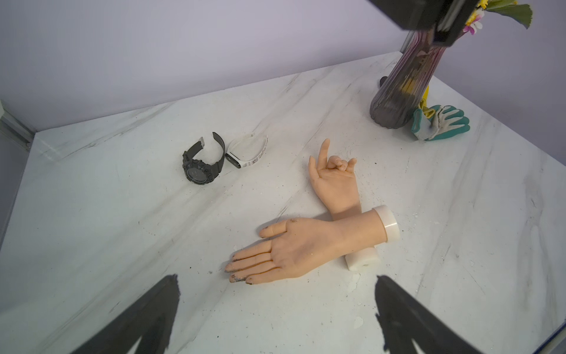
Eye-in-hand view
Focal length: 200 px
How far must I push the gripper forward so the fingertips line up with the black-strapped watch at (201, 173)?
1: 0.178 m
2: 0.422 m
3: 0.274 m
3
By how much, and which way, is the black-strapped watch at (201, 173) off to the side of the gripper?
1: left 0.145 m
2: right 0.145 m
1
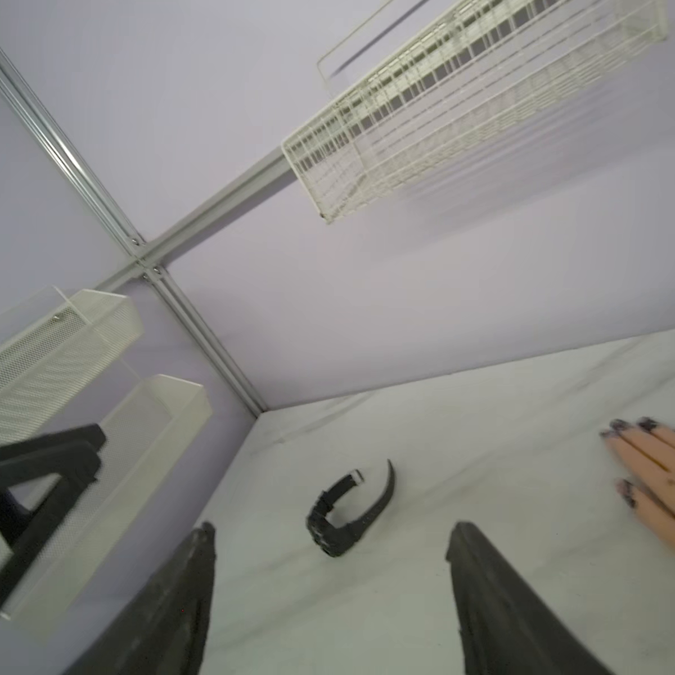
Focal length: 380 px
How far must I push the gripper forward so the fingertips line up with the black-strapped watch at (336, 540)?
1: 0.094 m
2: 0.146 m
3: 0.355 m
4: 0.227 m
4
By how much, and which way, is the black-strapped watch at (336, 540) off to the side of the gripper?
Right 0.007 m.
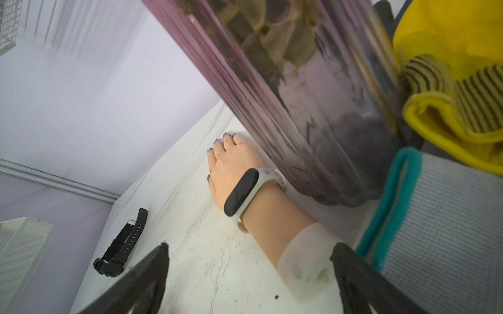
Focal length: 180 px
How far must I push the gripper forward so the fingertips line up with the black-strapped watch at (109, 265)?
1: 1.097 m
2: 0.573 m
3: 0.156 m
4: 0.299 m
3
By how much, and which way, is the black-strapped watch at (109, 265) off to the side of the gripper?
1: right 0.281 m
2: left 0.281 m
2
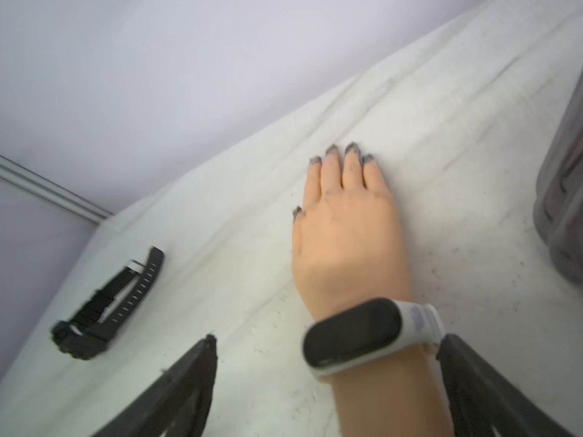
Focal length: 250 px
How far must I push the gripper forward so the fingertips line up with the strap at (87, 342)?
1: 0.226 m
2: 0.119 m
2
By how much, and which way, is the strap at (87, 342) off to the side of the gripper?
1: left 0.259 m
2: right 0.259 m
1
